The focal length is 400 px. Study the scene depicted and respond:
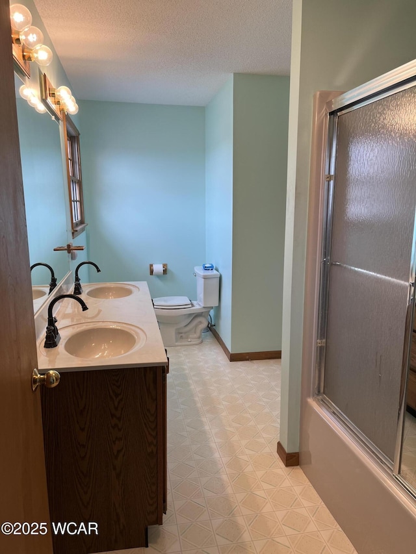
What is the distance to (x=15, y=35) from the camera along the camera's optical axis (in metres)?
1.69

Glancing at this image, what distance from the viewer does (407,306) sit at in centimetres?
145

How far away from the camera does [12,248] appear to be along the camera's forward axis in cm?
95

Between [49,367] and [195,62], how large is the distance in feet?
8.40

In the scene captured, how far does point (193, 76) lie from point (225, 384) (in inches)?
102

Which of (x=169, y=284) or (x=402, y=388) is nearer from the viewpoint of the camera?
(x=402, y=388)

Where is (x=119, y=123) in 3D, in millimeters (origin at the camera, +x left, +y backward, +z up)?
(951, -4301, 1651)

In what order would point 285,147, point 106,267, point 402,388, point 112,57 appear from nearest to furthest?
point 402,388
point 112,57
point 285,147
point 106,267

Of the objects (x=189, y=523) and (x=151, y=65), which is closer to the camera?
(x=189, y=523)

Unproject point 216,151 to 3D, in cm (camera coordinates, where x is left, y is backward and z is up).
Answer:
(-9, -403, 126)

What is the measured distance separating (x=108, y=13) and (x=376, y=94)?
5.30ft

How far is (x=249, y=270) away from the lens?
3.63 m

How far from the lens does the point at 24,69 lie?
1.79m

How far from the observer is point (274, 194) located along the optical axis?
11.6 feet

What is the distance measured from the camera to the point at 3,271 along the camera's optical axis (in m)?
0.89

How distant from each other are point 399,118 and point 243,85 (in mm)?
2167

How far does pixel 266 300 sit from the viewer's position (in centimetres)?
371

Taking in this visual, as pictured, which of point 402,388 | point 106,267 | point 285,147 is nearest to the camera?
point 402,388

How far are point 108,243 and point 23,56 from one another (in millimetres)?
2769

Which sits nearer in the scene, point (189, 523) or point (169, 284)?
point (189, 523)

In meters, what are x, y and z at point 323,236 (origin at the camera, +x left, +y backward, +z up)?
(-0.57, -1.97, 0.20)

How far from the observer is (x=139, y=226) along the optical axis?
14.8 feet

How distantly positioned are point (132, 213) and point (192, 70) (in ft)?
5.66
